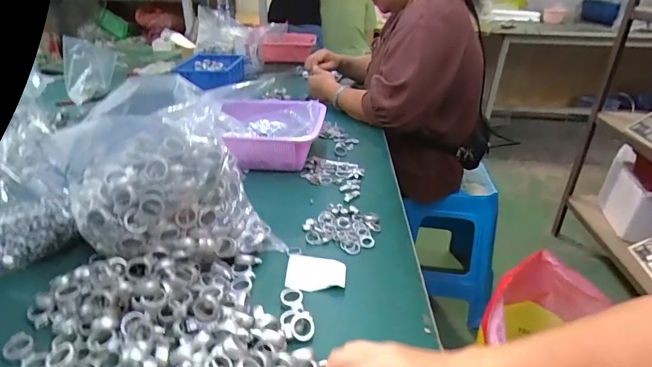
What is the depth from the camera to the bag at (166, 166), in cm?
47.8
